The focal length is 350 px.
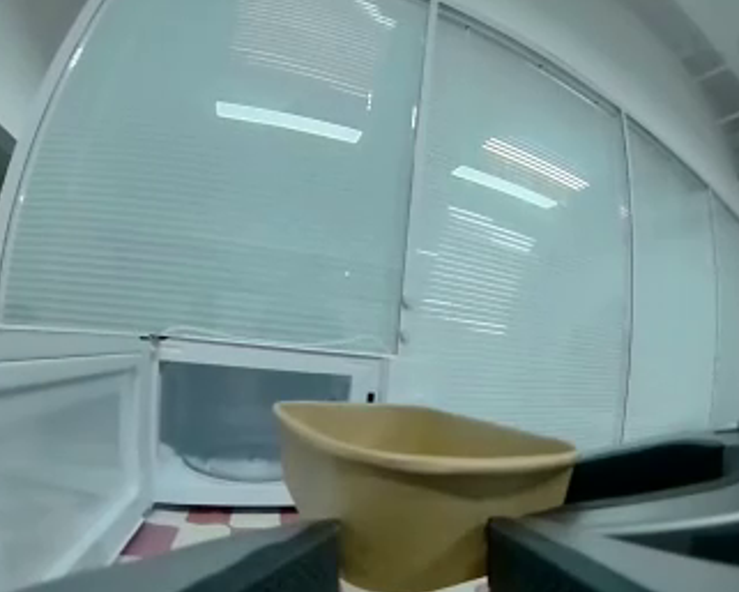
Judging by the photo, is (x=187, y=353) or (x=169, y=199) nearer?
(x=187, y=353)

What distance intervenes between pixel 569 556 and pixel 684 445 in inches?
4.80

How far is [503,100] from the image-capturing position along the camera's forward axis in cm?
113.3

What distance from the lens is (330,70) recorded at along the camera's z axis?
0.946m

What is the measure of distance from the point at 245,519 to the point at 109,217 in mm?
725

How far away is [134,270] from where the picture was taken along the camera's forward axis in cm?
73.5

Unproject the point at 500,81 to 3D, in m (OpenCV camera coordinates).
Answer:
(0.450, -0.801, 1.147)

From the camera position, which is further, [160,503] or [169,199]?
[169,199]

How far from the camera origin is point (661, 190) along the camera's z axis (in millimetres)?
1376

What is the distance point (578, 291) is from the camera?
1.111 meters

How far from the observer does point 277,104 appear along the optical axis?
2.907 feet

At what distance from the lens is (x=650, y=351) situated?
3.941ft

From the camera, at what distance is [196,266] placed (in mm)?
779

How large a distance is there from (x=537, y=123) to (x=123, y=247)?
1.353 meters

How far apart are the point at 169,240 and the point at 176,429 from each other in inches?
16.49

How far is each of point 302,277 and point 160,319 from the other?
1.118 ft

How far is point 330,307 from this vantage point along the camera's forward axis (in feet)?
2.815

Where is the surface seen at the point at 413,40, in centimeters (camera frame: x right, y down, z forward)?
(12.0, -85.7, 105.2)

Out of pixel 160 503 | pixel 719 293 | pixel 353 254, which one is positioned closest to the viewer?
pixel 160 503

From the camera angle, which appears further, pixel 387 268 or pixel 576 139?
pixel 576 139

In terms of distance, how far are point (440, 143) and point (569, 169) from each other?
55.8 cm

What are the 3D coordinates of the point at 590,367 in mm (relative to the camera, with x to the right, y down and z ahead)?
(802, 240, 1085)

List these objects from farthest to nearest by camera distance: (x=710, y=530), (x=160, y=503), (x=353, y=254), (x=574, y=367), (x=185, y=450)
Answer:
1. (x=574, y=367)
2. (x=353, y=254)
3. (x=185, y=450)
4. (x=160, y=503)
5. (x=710, y=530)
